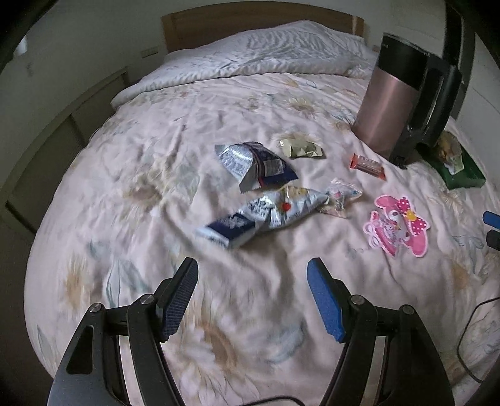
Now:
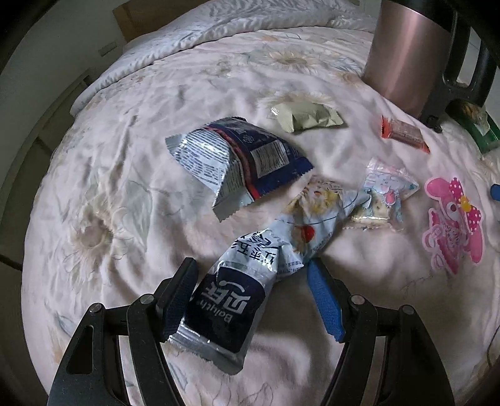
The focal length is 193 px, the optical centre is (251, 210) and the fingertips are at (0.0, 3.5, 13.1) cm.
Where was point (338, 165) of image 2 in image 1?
[313, 179]
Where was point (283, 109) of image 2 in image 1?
[287, 142]
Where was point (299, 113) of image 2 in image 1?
[295, 146]
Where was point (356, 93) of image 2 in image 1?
[340, 138]
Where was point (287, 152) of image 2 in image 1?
[283, 166]
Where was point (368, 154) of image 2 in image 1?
[335, 175]
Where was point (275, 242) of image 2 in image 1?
[268, 205]
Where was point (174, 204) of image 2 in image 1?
[214, 182]
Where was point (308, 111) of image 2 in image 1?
[301, 146]
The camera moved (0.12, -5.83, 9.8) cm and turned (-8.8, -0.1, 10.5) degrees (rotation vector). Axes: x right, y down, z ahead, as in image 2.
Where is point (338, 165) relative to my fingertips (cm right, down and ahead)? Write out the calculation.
Same point in image 1: (313, 179)
Lens distortion: too large to triangulate
Depth by eye ≈ 14.1 cm
Right of the camera ≈ 7.0 cm
Down from the camera ≈ -3.6 cm
From the fingertips = (right, down, depth) - fingertips = (7.0, -3.6, 14.1) - (0.0, 3.5, 13.1) = (7.0, -7.1, 1.0) cm
Between the fingers? no
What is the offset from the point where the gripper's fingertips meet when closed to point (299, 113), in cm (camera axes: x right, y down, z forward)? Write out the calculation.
Same point in image 1: (295, 146)
Lens distortion: too large to triangulate
Depth by eye ≈ 15.0 cm
Right of the camera ≈ 4.2 cm
Down from the camera ≈ -8.5 cm
From the fingertips = (right, down, depth) - fingertips = (4.2, -8.5, 15.0) - (0.0, 3.5, 13.1) = (4.2, -12.0, 1.9) cm
Between the fingers? no
